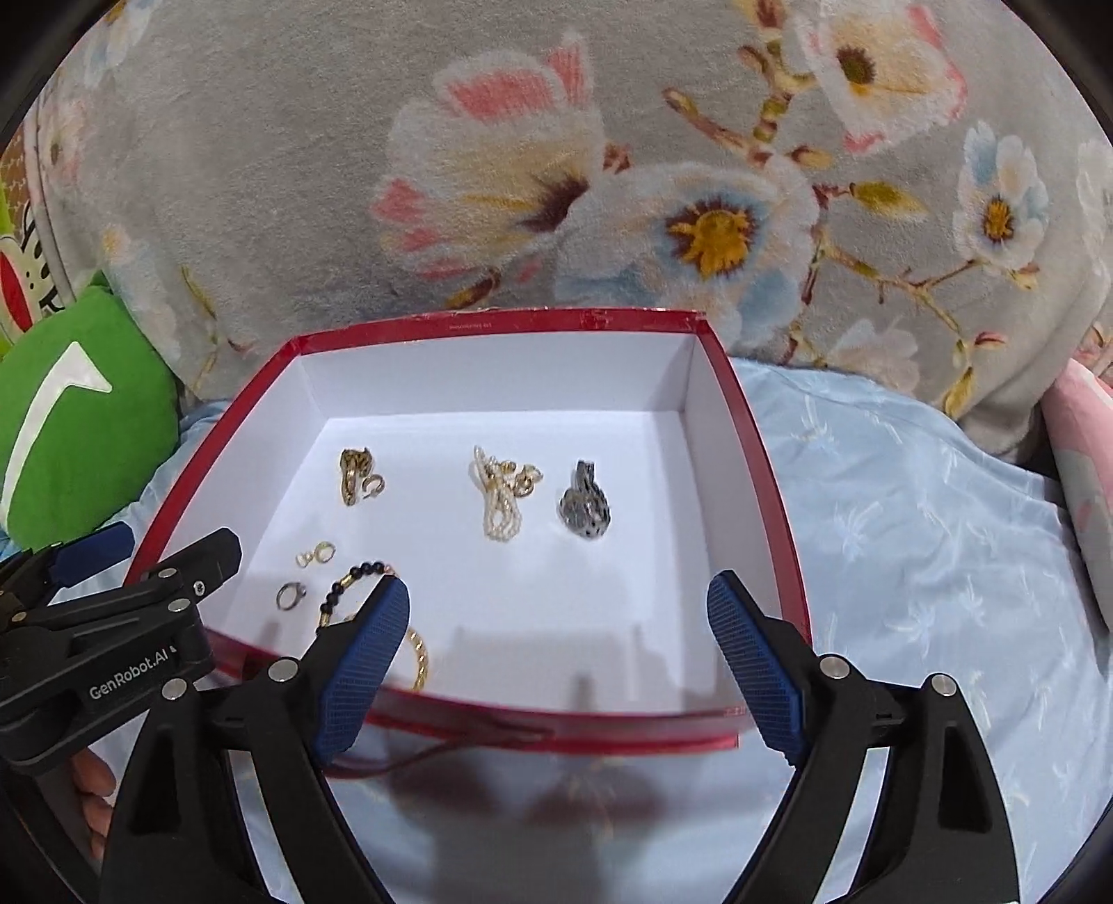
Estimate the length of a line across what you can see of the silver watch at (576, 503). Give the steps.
Real span ≈ 2.9 cm
Opposite edges: (559, 510), (603, 493)
Span in pixels = √((603 − 559)² + (510 − 493)²) = 47 px
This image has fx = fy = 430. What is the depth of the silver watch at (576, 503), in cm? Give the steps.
Distance from the camera = focal length × real span ÷ span in pixels = 430 × 2.9 ÷ 47 = 26.5 cm
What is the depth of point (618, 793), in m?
0.155
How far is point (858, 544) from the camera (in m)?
0.252
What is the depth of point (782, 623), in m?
0.082
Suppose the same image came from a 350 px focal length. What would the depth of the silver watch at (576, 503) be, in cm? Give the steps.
Distance from the camera = focal length × real span ÷ span in pixels = 350 × 2.9 ÷ 47 = 21.6 cm
